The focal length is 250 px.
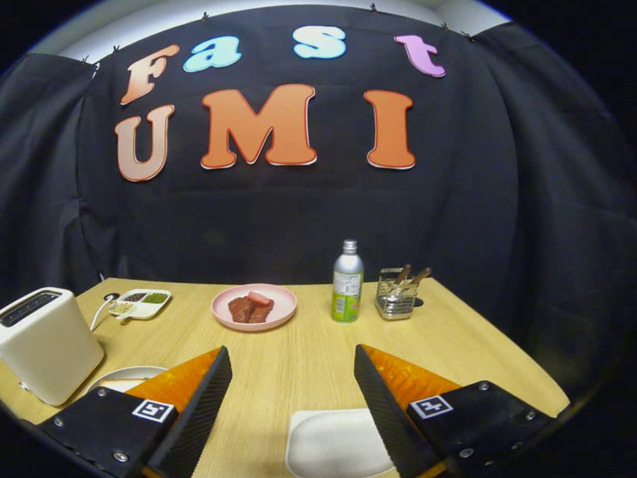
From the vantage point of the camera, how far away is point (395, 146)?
2.268 ft

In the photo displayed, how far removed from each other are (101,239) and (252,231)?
751 millimetres

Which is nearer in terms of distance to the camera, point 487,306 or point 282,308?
point 282,308

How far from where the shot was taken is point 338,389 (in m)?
0.31

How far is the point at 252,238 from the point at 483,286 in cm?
87.8

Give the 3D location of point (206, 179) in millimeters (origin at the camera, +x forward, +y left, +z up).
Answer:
(725, 356, 226)

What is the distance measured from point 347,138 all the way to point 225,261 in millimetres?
607

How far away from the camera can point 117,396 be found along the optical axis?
0.05 m

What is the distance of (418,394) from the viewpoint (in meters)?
0.08

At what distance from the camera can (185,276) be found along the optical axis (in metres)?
0.83

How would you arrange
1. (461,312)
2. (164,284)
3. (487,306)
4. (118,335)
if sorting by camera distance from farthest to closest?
(487,306), (164,284), (461,312), (118,335)

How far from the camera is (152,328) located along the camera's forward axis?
419 millimetres

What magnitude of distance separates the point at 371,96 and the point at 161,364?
0.95 m

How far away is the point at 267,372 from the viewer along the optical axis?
1.122 feet

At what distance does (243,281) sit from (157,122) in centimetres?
75.4

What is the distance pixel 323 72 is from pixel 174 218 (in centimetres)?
76.9

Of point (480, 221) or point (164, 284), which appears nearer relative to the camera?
point (164, 284)

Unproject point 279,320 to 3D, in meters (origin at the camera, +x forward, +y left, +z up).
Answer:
(0.476, 0.078, -0.192)

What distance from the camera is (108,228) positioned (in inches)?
31.31

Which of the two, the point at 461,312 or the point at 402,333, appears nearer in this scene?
the point at 402,333

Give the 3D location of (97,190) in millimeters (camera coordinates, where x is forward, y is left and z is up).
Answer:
(731, 943, 263)

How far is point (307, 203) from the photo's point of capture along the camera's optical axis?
0.74 m

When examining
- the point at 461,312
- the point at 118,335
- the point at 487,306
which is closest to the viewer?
the point at 118,335
